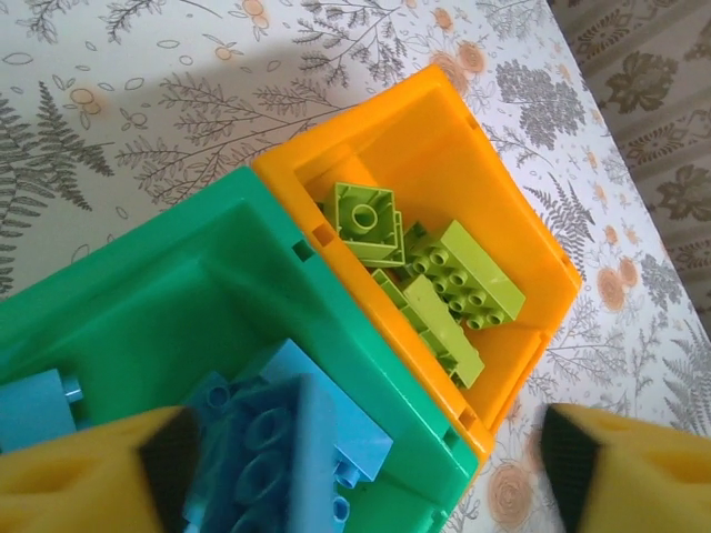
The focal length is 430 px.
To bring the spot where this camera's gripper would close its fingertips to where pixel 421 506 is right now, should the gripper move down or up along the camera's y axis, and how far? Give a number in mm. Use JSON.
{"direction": "down", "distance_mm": 72}

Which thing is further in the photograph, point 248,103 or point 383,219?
point 248,103

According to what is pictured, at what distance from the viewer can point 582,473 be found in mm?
77

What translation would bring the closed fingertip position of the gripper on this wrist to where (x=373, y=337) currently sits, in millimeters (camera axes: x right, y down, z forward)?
(3, -9, 61)

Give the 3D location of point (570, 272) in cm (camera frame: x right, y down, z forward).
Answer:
(11.3, 0.3, 23.1)

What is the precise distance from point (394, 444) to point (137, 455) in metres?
0.127

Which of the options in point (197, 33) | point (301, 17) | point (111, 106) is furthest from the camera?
point (301, 17)

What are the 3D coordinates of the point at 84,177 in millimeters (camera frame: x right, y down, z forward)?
(-122, -40, 190)

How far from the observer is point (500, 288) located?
240mm

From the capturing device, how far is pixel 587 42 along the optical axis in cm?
51.1

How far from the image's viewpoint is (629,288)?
40.7cm

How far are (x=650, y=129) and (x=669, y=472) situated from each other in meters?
0.550

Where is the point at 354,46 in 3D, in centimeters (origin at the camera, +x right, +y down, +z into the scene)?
(-0.3, -15.2, 29.6)

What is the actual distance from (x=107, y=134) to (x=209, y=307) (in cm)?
9.3

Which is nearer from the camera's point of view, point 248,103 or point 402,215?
point 248,103

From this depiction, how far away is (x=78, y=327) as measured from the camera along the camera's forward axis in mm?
161

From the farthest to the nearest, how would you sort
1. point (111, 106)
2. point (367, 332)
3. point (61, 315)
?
point (111, 106) > point (367, 332) > point (61, 315)

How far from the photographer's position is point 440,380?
0.163 metres

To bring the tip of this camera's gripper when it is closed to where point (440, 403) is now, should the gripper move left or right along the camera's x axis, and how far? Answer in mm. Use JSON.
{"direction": "right", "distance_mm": 29}

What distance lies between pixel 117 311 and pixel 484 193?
18.3cm

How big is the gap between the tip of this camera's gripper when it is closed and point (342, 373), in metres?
0.077

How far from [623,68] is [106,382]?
23.07 inches

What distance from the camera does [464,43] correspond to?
14.32 inches

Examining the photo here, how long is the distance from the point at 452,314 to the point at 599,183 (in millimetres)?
268

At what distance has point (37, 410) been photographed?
135 mm

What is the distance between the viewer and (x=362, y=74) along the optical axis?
0.293 meters

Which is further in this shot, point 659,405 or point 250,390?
point 659,405
